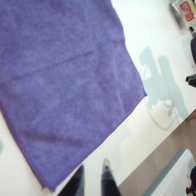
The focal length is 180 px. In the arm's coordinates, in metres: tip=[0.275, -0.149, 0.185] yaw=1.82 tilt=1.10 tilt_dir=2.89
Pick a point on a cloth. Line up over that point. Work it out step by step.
Cloth: at (56, 81)
Where the gripper would land: (3, 172)
Offset right in the picture ~ 0.038 m
Offset up in the picture ~ 0.120 m
Picture right, in the arm's axes = (cos(yaw), sin(yaw)) = (cos(1.82), sin(1.82)) = (-0.247, 0.969)
Picture up, in the arm's axes = (-sin(yaw), cos(yaw)) = (-0.969, -0.247)
Move = offset right * picture right + offset up * picture up = 0.038 * (-0.247, 0.969) + 0.120 * (-0.969, -0.247) = (-0.126, 0.007) m
Target = tip + move = (0.275, -0.149) + (-0.126, 0.007) = (0.149, -0.142) m
Distance to move = sqrt((-0.126)**2 + 0.007**2) = 0.126 m
Lined up to begin with (within 0.02 m)? 0.126 >= 0.02, so no
